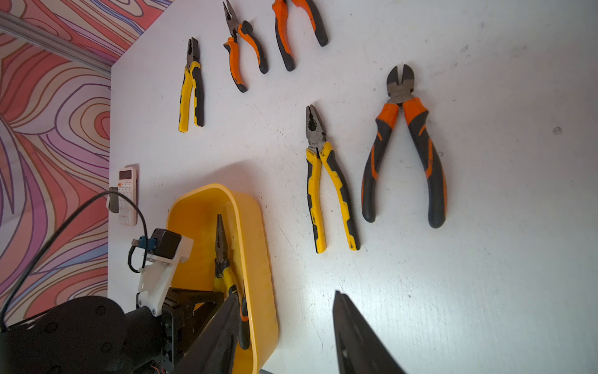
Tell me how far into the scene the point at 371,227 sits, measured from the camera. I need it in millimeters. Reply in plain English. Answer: In this image, the depth of the point at 371,227 is roughly 242 mm.
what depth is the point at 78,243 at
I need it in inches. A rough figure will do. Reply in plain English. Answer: The estimated depth of the point at 78,243 from the camera is 23 in.
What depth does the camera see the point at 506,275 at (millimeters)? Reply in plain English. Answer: The point at 506,275 appears at a camera distance of 183 mm.
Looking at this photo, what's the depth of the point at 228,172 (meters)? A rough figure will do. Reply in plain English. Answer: Looking through the camera, the point at 228,172 is about 0.37 m away.
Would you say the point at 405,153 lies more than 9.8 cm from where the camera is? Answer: yes
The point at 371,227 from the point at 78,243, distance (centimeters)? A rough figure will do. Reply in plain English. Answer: The estimated distance from the point at 78,243 to the point at 371,227 is 79 cm.
